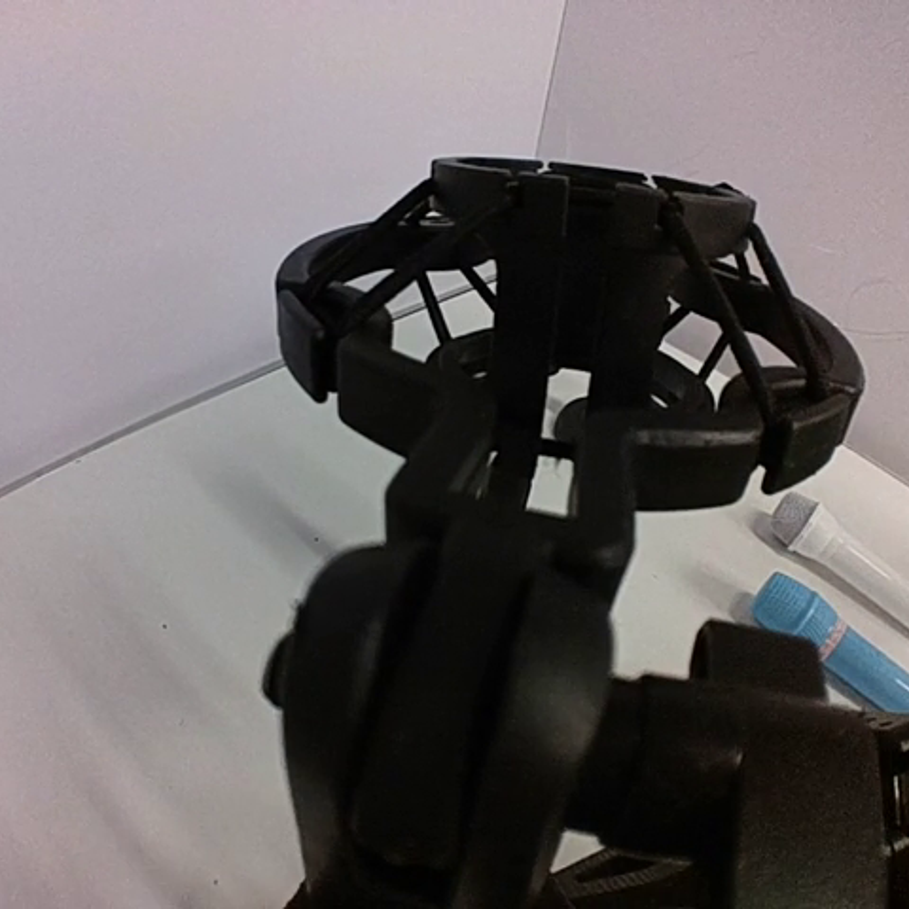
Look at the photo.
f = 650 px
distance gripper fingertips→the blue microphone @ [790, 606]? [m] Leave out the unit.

0.409

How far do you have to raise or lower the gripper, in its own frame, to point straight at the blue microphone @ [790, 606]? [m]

0.190 down

